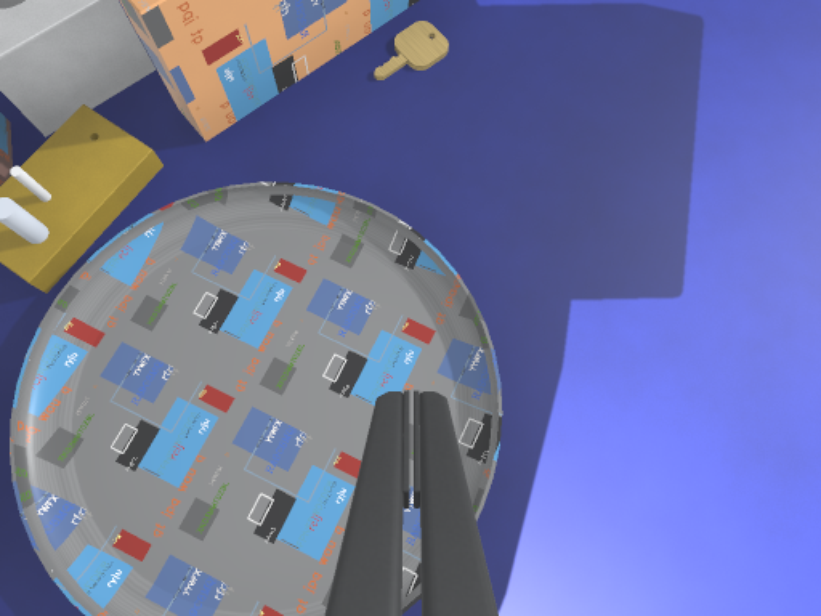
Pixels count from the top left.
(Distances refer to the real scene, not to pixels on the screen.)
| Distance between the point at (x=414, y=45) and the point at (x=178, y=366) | 20.8 centimeters |
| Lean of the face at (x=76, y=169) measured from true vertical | 90° |
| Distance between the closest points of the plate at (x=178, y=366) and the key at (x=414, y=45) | 7.9 centimeters |
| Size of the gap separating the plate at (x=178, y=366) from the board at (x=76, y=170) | 1.5 centimeters |
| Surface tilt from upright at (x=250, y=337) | 90° |
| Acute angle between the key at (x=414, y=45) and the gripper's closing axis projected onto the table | 40° |
